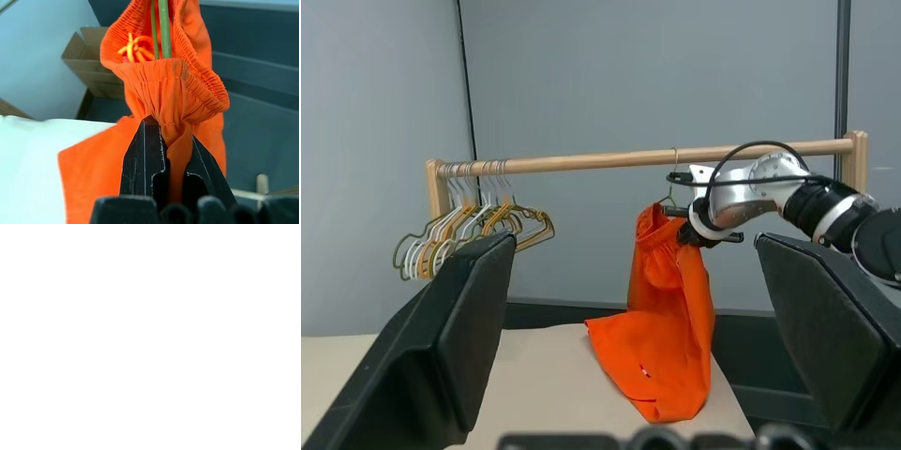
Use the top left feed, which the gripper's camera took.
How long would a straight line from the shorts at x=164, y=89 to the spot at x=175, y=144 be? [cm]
Roughly 2.0 centimetres.
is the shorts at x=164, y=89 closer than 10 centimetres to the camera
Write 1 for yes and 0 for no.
1
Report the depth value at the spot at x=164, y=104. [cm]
Its depth is about 6.8 centimetres.
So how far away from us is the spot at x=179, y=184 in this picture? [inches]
Roughly 2.4 inches from the viewpoint.
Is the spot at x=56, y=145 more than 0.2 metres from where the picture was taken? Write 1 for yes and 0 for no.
1
